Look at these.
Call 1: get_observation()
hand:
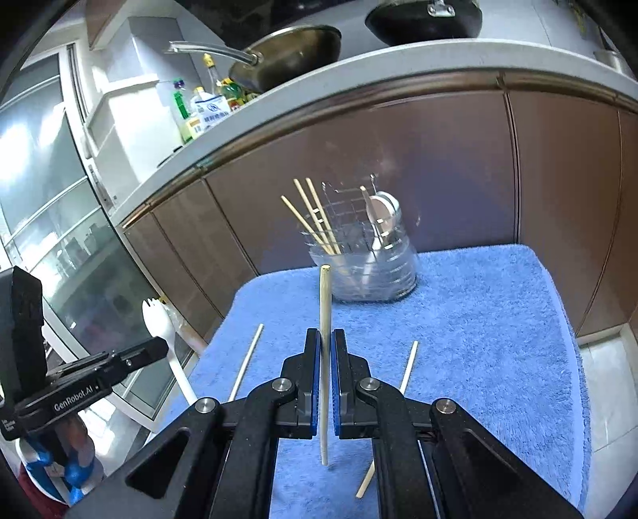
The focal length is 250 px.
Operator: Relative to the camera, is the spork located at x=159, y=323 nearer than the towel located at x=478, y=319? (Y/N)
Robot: Y.
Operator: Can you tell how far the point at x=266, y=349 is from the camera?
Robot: 36.8 cm.
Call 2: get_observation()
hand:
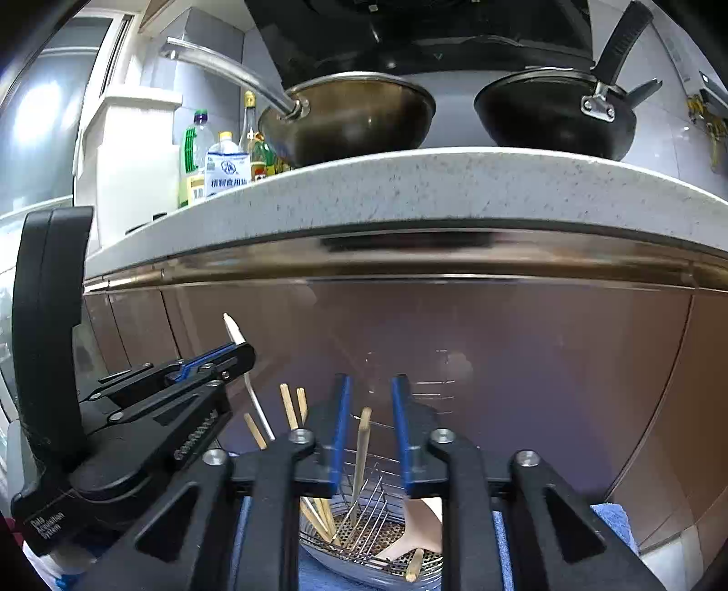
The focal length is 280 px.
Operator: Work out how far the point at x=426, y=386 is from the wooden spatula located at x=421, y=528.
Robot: 10.9 cm.
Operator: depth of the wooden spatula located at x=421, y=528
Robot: 13.8 cm.
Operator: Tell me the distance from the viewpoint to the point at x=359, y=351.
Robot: 21.7 cm.
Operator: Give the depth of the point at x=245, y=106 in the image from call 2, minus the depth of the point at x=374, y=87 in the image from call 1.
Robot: 23.3 cm.
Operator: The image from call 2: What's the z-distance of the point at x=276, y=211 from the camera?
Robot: 18.9 cm.
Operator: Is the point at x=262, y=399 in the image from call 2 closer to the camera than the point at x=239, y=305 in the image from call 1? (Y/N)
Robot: Y.
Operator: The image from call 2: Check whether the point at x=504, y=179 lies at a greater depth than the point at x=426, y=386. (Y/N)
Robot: N.
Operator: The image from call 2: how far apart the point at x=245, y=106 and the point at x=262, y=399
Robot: 66.0 cm.
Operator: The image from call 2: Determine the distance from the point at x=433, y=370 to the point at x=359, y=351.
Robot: 5.9 cm.
